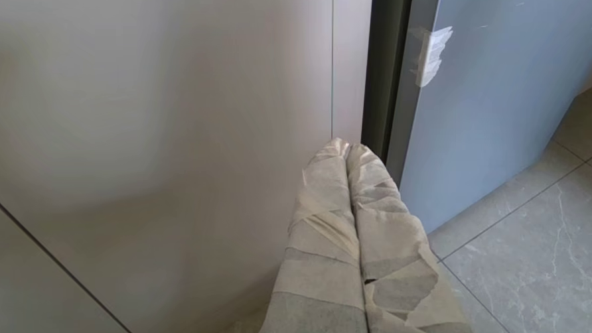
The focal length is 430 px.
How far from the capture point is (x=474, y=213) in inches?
47.61

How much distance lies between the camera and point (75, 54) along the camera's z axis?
0.422m

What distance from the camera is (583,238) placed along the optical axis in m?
1.141

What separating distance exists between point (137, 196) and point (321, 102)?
1.012ft

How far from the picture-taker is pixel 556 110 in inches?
42.42

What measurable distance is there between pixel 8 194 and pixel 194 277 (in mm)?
395

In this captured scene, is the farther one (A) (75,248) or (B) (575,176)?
(B) (575,176)

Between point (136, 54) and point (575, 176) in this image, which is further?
point (575, 176)

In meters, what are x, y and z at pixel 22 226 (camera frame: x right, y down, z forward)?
(-0.322, 0.071, 0.513)

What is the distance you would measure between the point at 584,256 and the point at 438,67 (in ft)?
2.656

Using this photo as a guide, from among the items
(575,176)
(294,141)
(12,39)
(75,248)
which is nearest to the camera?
(12,39)

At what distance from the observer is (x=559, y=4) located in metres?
0.735

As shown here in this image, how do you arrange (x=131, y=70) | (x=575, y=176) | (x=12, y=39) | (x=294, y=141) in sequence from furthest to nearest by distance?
1. (x=575, y=176)
2. (x=294, y=141)
3. (x=131, y=70)
4. (x=12, y=39)

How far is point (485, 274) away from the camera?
1.092 m

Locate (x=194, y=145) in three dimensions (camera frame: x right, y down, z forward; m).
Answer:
(-0.137, -0.028, 0.589)

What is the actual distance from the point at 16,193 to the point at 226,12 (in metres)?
0.303

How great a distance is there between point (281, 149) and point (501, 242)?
2.509 ft

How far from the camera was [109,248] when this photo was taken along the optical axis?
618mm

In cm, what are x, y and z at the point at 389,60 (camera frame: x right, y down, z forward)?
(14.7, -16.6, 68.5)

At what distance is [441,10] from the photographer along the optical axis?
0.571 meters

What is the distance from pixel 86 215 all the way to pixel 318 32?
383 millimetres

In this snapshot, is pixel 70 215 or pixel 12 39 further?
pixel 70 215

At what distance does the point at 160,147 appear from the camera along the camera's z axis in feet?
1.820
